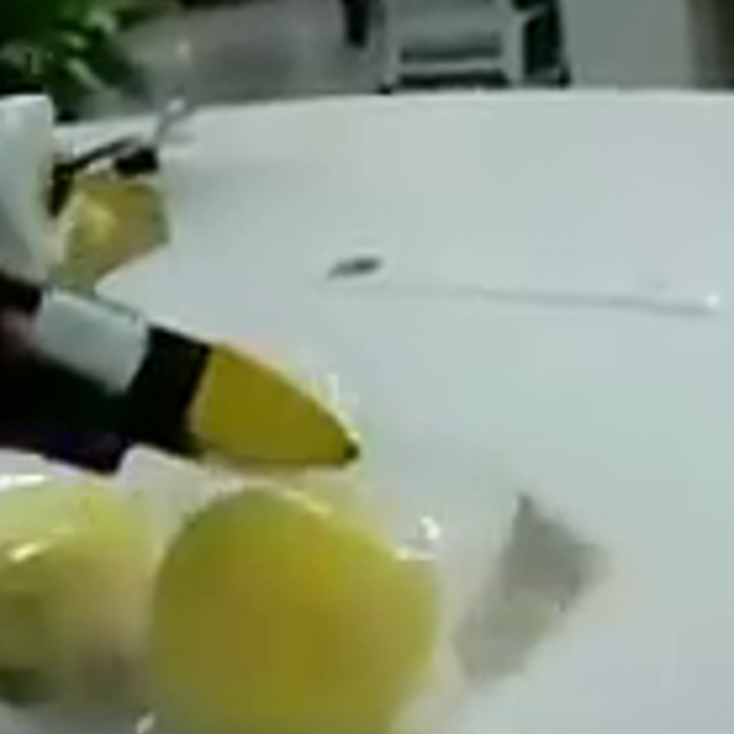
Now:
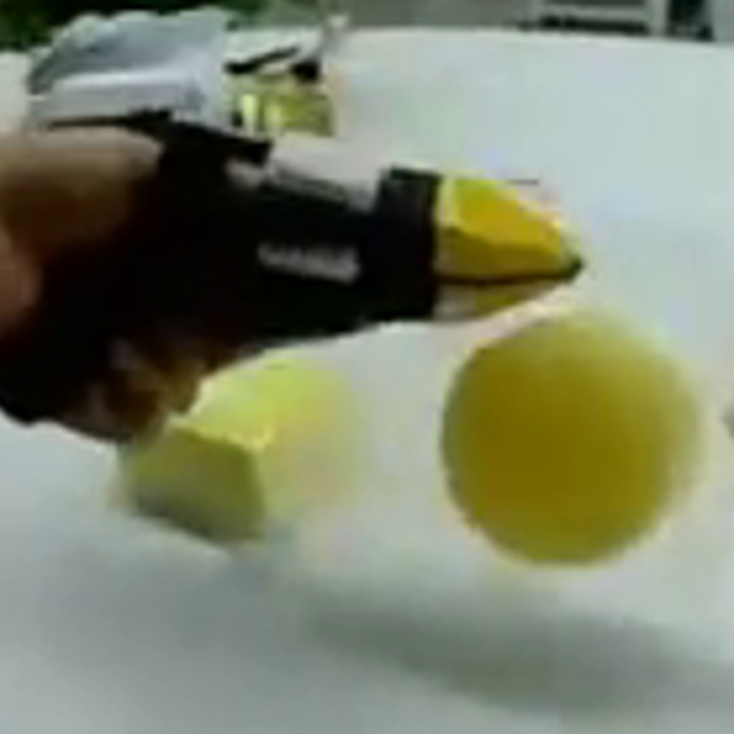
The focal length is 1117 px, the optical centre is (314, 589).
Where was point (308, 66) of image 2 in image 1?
[142, 157]
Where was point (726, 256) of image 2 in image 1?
[573, 319]
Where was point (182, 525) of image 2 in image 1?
out of view
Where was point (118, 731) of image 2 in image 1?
out of view
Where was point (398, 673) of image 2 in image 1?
out of view
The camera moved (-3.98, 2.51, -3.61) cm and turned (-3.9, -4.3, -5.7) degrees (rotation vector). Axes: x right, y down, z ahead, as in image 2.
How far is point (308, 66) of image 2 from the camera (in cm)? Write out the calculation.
Same point in image 1: (142, 157)
Lens distortion: too large to triangulate
Estimated depth ~ 112.0 cm
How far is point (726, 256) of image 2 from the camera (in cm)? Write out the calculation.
Same point in image 1: (573, 319)
Lens distortion: too large to triangulate
Estimated depth ~ 61.2 cm
